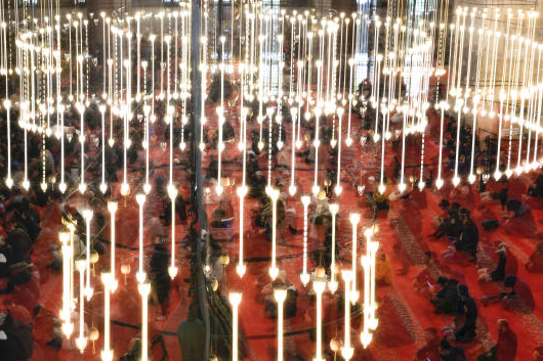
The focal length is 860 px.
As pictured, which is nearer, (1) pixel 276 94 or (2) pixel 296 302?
(2) pixel 296 302

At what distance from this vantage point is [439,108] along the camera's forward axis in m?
21.0

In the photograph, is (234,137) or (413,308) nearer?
(413,308)

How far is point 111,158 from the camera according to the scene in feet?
41.9

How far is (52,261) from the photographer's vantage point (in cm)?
1098

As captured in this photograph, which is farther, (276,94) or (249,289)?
(276,94)

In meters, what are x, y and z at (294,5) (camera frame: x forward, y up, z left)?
(27.60, 5.55, -0.72)

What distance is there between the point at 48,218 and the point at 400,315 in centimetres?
617

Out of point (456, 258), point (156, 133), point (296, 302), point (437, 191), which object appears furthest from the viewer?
point (156, 133)

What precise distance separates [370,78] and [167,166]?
1089 cm

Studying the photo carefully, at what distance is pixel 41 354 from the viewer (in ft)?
28.3

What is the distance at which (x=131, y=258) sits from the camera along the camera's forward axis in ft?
36.5

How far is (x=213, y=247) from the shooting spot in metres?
7.53

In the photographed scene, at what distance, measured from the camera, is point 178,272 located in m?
10.3

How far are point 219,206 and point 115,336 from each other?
8.01 feet

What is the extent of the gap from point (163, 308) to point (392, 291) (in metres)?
2.85

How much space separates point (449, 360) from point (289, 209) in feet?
18.3

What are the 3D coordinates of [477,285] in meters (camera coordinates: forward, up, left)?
(10.93, -1.33, -2.59)

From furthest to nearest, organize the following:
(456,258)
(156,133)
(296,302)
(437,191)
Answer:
(156,133) > (437,191) > (456,258) > (296,302)

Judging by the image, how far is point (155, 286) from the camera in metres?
9.38

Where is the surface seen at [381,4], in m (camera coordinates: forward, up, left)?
(27.57, 5.53, -3.45)

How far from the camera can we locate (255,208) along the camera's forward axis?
42.8ft

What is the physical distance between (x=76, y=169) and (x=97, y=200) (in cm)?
398
